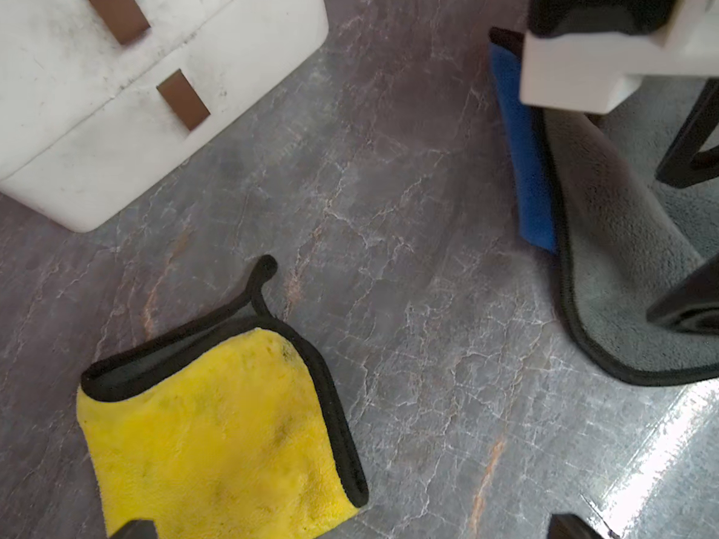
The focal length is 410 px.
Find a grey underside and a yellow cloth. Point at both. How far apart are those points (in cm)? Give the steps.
Grey underside: at (649, 228), depth ≈ 25.2 cm
Yellow cloth: at (213, 450), depth ≈ 25.9 cm
Gap across the image ≈ 30.3 cm
Depth gap = 25.9 − 25.2 = 0.7 cm
Straight-line distance = √(gap across the image² + depth gap²) = √(30.3² + 0.7²) = 30.3 cm
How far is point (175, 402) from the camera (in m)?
0.27
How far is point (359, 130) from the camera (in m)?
0.32
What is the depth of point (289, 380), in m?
0.26
